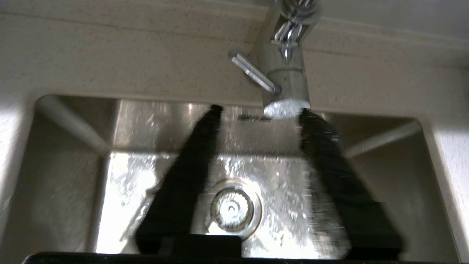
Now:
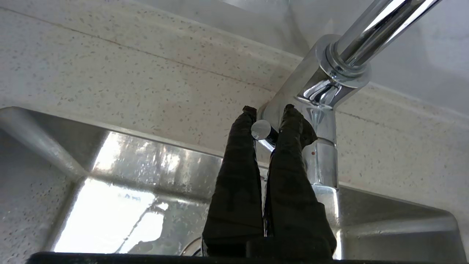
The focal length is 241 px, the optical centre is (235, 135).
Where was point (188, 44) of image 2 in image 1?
[173, 15]
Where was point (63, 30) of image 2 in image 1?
[68, 23]
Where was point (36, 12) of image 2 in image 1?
[41, 12]
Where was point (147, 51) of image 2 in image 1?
[141, 28]
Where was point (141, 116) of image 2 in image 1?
[149, 83]
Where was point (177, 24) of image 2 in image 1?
out of view
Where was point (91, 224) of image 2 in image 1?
[124, 189]
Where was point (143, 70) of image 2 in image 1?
[141, 45]
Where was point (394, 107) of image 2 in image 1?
[359, 37]
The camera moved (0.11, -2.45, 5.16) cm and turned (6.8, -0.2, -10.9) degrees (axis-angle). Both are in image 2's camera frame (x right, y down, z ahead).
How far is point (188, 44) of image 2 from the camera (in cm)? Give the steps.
Match in image 1: (173, 15)
Lens distortion: small
With the camera's turn undone = (173, 15) rotated by (-6.8, 0.2, 10.9) degrees = (197, 40)
Disparity in x = 197 - 188 = 9 px, too small to triangulate
Estimated depth ~ 23.1 cm
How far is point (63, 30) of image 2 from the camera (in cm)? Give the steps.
Match in image 1: (68, 23)
Lens distortion: small
With the camera's turn undone = (68, 23) rotated by (-6.8, 0.2, 10.9) degrees = (98, 29)
Disparity in x = 98 - 63 = 35 px
Pixels from centre = 98 - 235 = -137 px
Depth = (focal length * move right - pixels from centre * move ahead) / disparity = (241 * 0.11 - (-137) * 5.16) / 35 = (26.51 - (-706.92)) / 35 = 733.43 / 35 = 21.0 cm
